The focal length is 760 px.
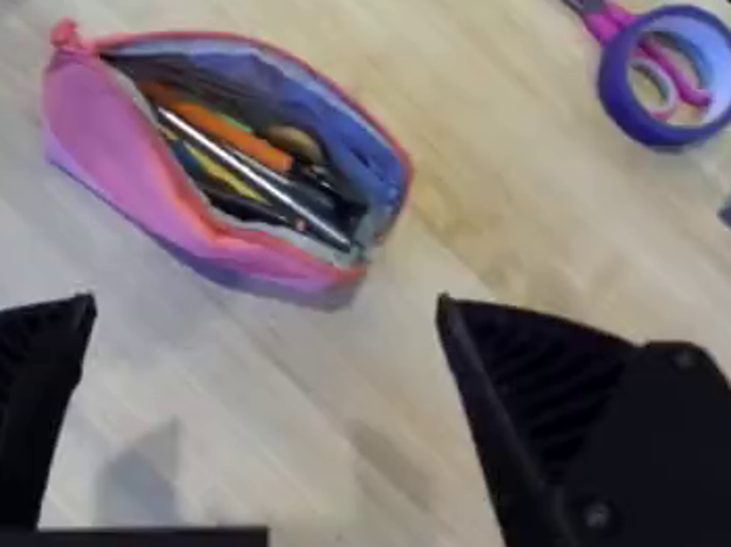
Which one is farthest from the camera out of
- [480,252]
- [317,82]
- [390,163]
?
[480,252]

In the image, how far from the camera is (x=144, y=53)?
0.393m

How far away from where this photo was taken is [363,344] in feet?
1.594

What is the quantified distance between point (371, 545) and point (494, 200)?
238mm

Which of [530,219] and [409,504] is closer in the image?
[409,504]

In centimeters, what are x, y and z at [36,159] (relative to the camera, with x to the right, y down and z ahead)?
(-20.7, -7.2, 45.7)

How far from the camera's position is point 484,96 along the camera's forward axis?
0.549m

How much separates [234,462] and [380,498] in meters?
0.090

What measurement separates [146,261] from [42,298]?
0.066 metres

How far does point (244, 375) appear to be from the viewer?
0.462 meters

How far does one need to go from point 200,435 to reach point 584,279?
273mm

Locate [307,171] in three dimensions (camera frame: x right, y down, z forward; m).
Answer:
(-0.035, -0.062, 0.457)

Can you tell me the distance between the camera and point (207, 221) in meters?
0.406

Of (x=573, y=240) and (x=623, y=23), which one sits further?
(x=623, y=23)

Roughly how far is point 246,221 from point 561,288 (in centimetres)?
21.8

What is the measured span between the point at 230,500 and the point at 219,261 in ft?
0.461

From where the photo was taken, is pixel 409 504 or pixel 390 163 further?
pixel 409 504

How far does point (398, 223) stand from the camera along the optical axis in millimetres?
510

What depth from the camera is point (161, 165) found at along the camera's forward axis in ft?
1.304

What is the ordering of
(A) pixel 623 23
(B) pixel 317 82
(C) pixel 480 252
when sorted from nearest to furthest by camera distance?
(B) pixel 317 82 < (C) pixel 480 252 < (A) pixel 623 23

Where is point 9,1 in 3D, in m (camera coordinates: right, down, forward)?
(-0.236, -0.182, 0.474)

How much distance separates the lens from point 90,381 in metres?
0.437

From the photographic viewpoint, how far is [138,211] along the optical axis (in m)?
0.436
